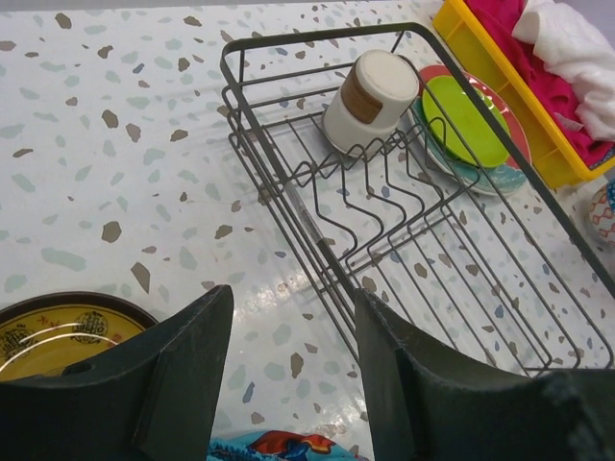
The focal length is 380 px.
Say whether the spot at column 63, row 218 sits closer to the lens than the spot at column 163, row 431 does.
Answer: Nope
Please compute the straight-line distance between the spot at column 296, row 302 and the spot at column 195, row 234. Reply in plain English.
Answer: The distance separating the spot at column 296, row 302 and the spot at column 195, row 234 is roughly 109 mm.
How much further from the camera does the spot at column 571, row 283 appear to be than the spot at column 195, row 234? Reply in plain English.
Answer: The distance from the camera to the spot at column 571, row 283 exceeds that to the spot at column 195, row 234 by 178 mm.
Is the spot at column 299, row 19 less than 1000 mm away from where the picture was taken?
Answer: Yep
